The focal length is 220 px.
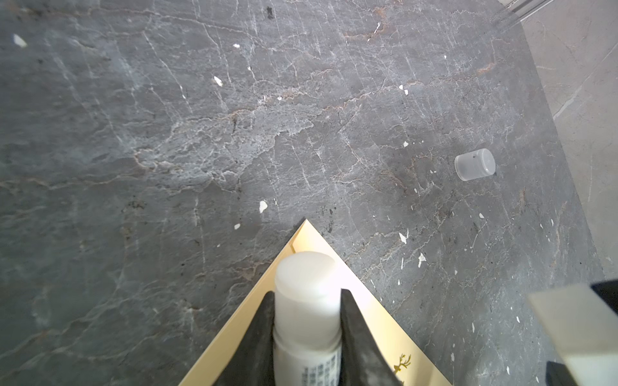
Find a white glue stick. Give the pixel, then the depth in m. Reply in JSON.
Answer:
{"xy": [305, 273], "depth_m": 0.070}

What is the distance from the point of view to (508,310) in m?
0.216

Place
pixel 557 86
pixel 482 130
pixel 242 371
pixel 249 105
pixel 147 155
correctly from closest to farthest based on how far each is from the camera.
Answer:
1. pixel 242 371
2. pixel 147 155
3. pixel 249 105
4. pixel 482 130
5. pixel 557 86

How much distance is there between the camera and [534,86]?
1.373 ft

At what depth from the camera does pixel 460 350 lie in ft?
0.562

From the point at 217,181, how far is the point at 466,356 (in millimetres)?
226

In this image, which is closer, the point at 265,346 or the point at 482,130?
the point at 265,346

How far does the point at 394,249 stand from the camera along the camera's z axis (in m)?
0.158

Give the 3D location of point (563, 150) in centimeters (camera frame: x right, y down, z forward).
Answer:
(54.5, -6.3, 45.9)

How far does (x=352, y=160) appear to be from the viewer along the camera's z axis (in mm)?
156

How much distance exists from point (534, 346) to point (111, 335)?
362mm

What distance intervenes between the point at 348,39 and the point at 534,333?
13.47 inches

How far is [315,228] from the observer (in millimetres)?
131

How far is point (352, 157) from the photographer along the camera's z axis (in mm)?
156

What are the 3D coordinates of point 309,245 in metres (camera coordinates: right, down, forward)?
(0.000, 0.034, 0.126)

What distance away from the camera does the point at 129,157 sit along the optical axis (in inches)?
3.72

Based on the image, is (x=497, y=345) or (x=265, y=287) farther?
(x=497, y=345)

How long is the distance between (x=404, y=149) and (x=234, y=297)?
165mm
